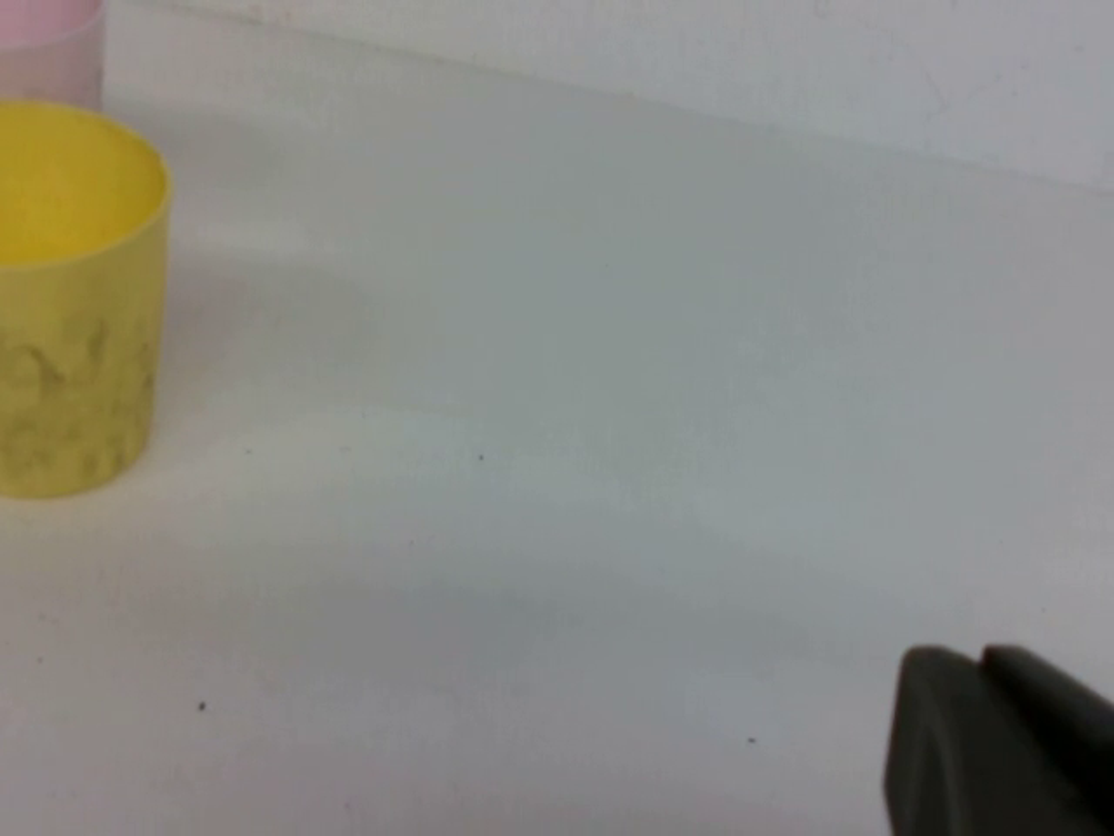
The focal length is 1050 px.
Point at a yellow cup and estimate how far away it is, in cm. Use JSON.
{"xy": [82, 183], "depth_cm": 29.1}
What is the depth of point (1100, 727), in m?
0.10
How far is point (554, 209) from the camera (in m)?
0.47
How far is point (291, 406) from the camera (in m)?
0.34
